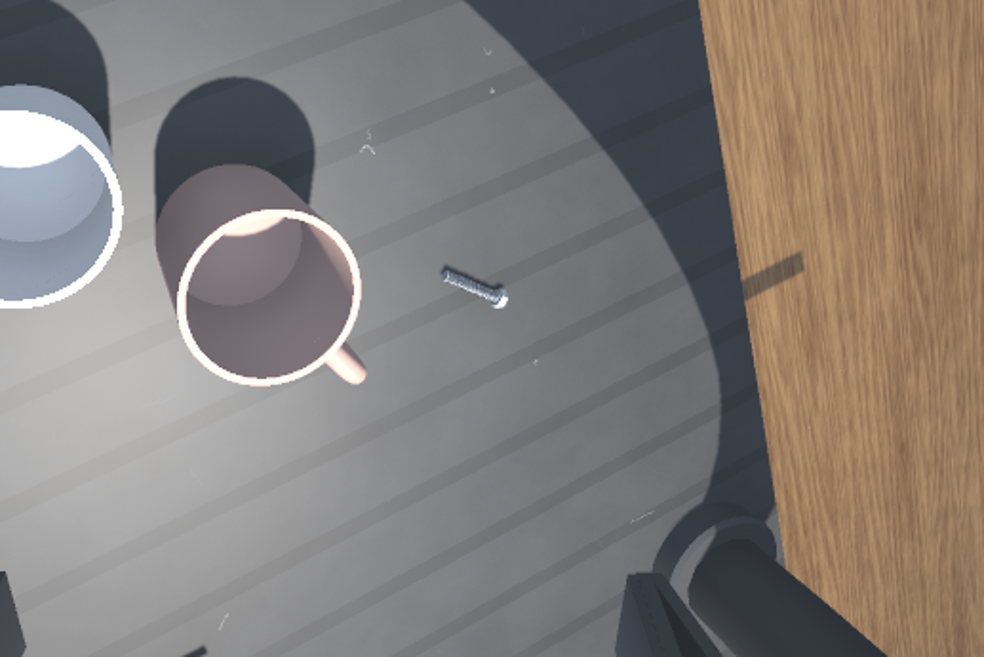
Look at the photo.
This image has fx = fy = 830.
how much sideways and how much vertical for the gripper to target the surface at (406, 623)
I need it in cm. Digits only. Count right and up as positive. 2.3, -32.9
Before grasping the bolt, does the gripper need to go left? no
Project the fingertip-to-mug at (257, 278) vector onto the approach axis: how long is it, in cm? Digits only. 26.7
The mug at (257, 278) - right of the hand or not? no
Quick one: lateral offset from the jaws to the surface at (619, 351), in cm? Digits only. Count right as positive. 14.9
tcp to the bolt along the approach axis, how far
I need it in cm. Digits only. 30.1
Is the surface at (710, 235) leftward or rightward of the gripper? right
